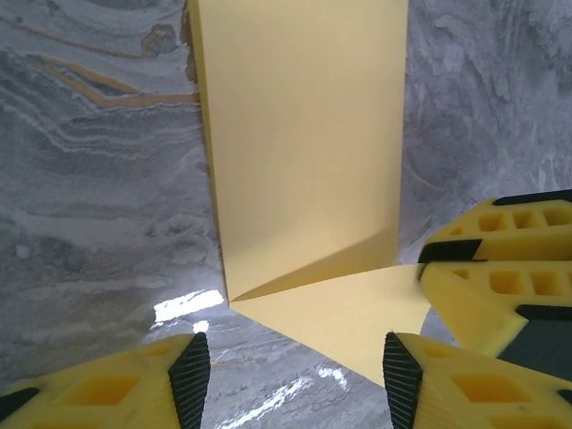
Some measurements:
Q: At what distance from the camera does point [514, 7] appear? No need to be exact.
A: 23 cm
Q: How long would a straight line from point [68, 313] to point [204, 365] be? No need to be exact.
A: 3 cm
Q: What's the distance to point [204, 365] from the camera position? No need to be exact.
A: 9 cm
Q: I'd like the distance from the camera to point [342, 399]. No need to be exact.
A: 17 cm
Q: I need the actual distance from point [342, 399] to point [514, 7], not the on-screen one. No need to be exact.
A: 26 cm
